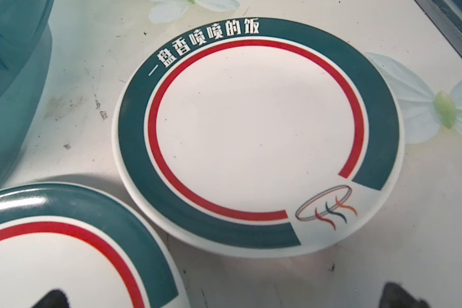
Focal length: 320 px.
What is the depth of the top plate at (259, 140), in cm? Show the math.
True size ~ 17.5 cm
Edges: (113, 137), (402, 137)
Apparent size = 402 - 113 = 289 px
Depth = focal length * true size / apparent size = 320 * 17.5 / 289 = 19.4 cm
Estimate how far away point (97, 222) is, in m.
0.172
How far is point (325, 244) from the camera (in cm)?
15.3
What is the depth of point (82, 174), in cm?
20.7
